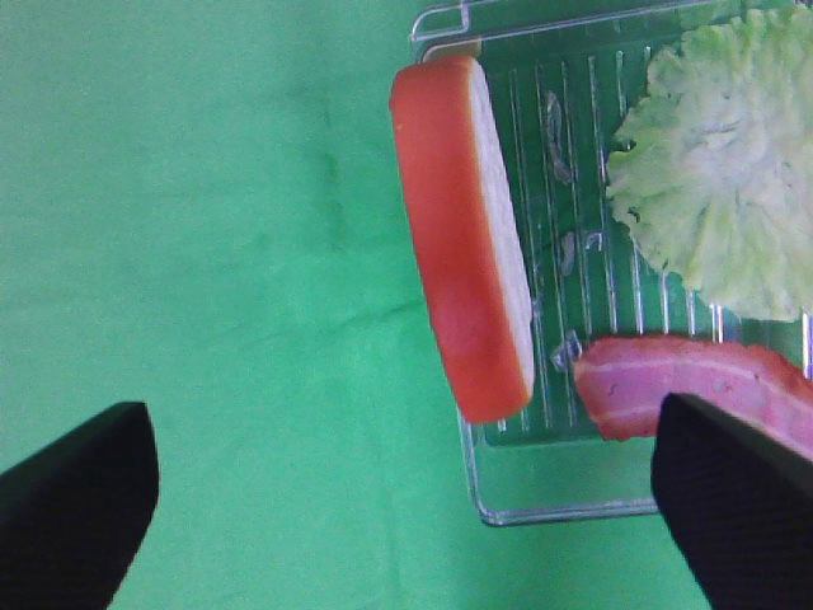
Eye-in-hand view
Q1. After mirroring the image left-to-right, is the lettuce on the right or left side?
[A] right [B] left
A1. [B] left

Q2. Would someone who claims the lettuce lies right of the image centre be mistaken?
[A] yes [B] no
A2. [B] no

